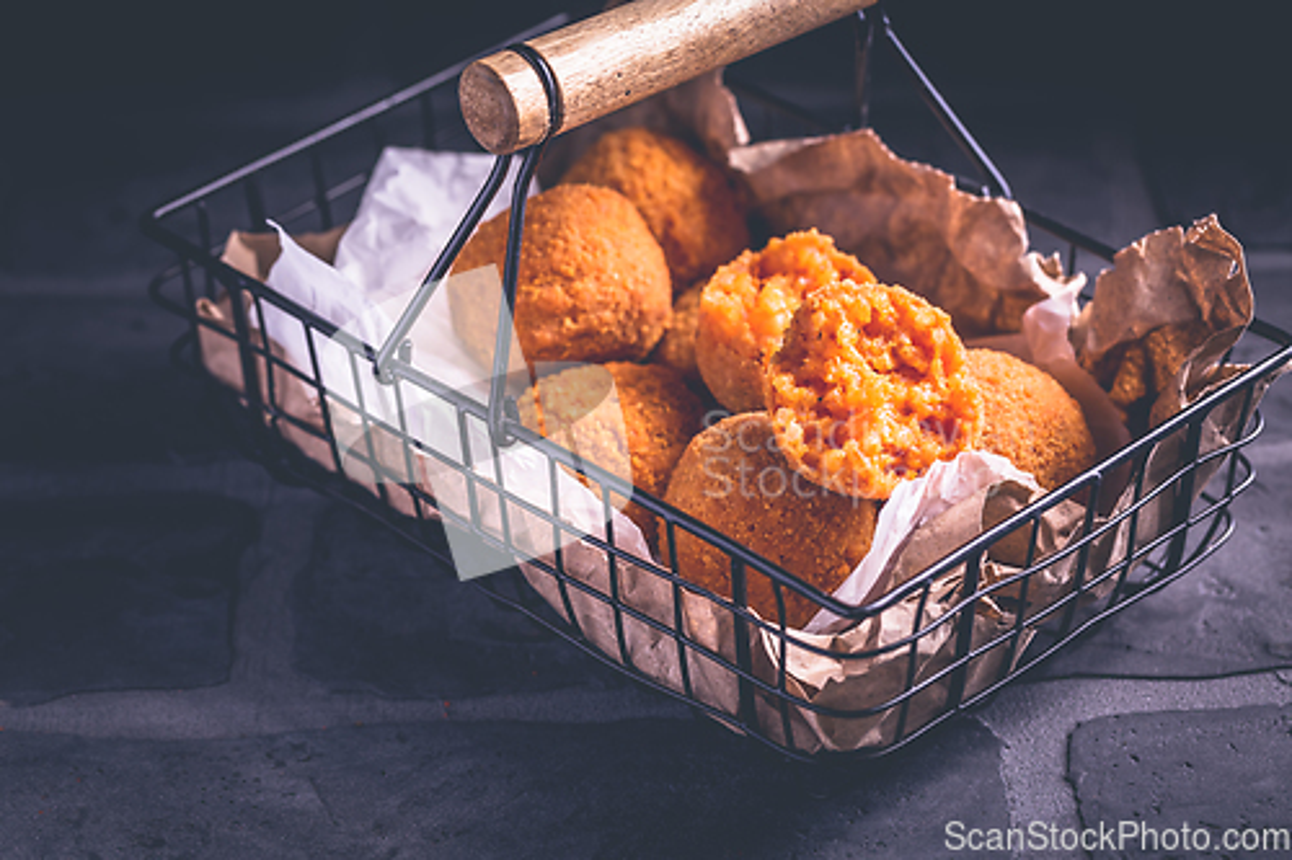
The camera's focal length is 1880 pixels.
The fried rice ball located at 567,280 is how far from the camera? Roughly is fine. 45 cm
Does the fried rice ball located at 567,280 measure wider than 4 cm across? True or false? True
